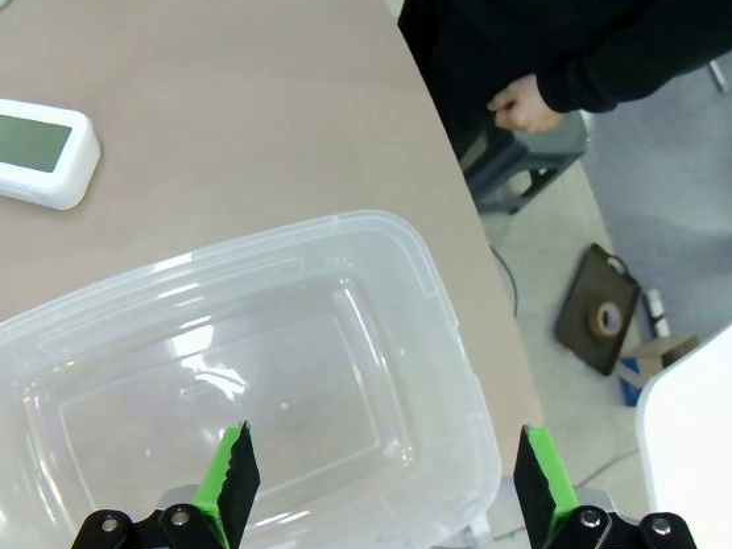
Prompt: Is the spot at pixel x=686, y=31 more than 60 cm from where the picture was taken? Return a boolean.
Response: False

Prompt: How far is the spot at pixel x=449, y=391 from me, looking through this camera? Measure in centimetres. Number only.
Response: 30.1

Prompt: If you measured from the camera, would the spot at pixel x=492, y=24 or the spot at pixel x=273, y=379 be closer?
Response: spot at pixel x=273, y=379

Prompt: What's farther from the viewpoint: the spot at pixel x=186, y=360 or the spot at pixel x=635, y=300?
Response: spot at pixel x=635, y=300

